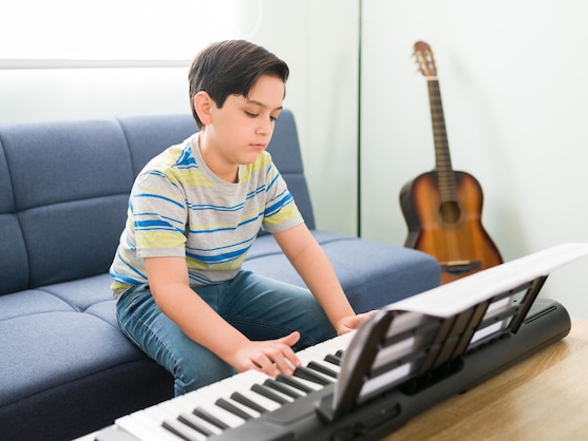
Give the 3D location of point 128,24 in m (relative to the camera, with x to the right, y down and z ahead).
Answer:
(-0.55, -0.65, 2.56)

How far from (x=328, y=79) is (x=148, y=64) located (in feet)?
2.99

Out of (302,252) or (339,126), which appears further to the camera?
(339,126)

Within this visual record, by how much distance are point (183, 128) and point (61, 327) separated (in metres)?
0.93

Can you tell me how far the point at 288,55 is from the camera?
3.09 m

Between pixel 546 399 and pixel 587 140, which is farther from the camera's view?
pixel 587 140

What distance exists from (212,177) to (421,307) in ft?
2.83

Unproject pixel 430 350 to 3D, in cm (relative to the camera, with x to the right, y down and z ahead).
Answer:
(19, 18, 106)

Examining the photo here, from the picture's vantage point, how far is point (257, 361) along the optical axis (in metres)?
1.27

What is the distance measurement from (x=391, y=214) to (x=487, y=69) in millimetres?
772

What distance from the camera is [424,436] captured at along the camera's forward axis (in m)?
1.07

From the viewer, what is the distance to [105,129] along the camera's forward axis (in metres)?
2.31

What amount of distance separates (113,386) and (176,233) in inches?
14.9

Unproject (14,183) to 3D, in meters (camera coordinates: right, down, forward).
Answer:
(-0.77, -0.10, 2.12)

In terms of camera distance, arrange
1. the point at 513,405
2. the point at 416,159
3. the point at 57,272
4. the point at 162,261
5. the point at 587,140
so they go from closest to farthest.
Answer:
1. the point at 513,405
2. the point at 162,261
3. the point at 57,272
4. the point at 587,140
5. the point at 416,159

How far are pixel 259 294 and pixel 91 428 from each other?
460 mm

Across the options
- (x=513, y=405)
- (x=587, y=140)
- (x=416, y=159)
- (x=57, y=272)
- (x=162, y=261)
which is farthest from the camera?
(x=416, y=159)

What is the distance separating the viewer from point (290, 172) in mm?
2738

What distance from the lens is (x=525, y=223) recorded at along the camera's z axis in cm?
288

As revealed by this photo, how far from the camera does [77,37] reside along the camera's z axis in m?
2.45

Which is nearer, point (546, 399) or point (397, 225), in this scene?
point (546, 399)

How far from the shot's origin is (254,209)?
68.1 inches

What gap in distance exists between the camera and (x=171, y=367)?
1534 mm
